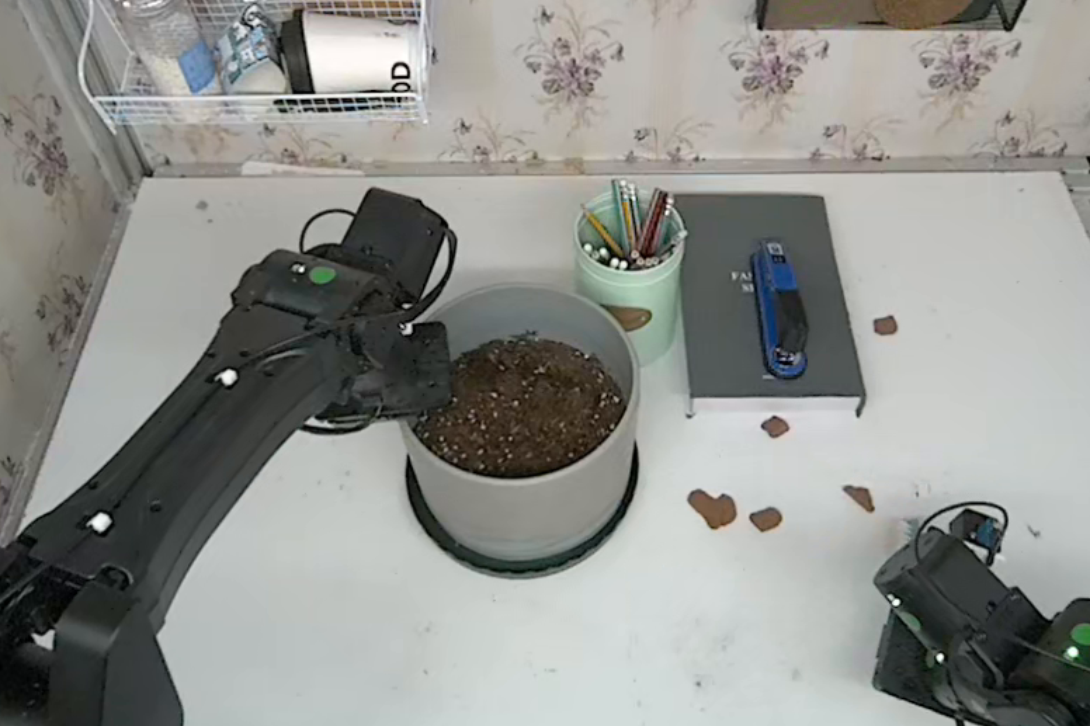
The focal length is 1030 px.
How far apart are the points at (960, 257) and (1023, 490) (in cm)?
28.4
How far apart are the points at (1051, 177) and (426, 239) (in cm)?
87.3
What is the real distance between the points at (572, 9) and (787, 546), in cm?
60.3
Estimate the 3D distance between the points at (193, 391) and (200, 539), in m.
0.07
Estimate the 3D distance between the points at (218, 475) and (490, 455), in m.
0.30
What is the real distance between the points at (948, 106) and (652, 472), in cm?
58.7
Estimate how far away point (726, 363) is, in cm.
100.7
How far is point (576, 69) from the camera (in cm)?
118.3
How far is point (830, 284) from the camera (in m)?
1.08
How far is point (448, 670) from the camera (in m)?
0.86
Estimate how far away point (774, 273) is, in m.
1.03
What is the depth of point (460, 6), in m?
1.11
